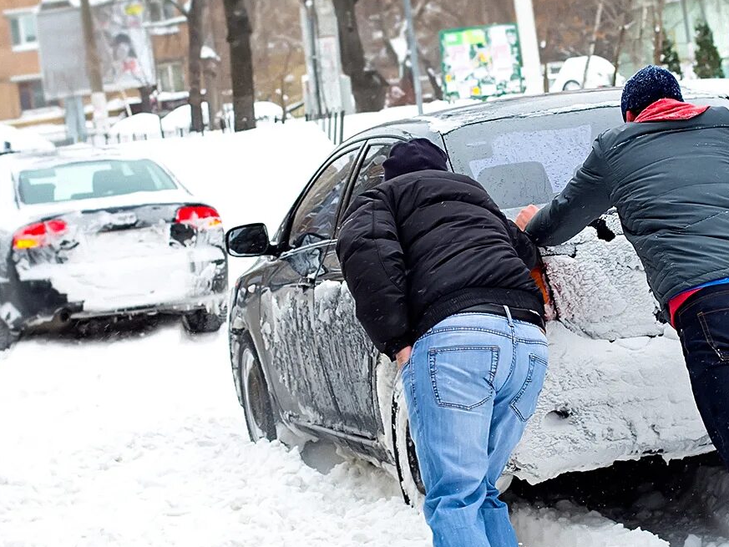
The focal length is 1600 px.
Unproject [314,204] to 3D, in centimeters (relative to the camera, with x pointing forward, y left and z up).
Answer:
(709, 22, 31)

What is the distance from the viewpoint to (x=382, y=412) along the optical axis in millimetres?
5643

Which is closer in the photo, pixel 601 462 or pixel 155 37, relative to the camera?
pixel 601 462

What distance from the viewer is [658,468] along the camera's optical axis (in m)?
6.40

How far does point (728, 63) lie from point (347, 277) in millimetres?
51193

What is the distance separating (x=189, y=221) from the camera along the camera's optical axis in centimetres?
1123

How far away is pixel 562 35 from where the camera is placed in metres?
52.3

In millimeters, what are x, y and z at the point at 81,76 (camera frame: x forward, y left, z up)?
(40219, 7068, 4922)

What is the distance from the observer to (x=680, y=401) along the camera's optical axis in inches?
202

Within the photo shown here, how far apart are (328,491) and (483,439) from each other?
7.66 ft

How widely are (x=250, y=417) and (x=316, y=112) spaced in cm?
2232

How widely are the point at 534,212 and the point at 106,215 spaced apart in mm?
6378

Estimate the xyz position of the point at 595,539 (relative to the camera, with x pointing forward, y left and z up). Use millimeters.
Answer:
(5441, -792, -912)

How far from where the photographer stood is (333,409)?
639 cm

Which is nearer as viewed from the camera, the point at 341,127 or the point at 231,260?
the point at 231,260

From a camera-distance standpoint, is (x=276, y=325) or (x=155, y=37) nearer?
(x=276, y=325)

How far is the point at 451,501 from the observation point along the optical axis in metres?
4.53

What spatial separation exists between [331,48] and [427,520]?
18.6 metres

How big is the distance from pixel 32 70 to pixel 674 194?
6428cm

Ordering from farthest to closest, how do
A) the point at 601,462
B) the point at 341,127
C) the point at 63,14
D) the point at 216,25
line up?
the point at 216,25 → the point at 63,14 → the point at 341,127 → the point at 601,462

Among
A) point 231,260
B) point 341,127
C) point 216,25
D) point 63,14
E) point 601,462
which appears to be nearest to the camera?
point 601,462

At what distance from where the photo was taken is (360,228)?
15.5 ft

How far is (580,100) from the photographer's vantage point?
635 cm
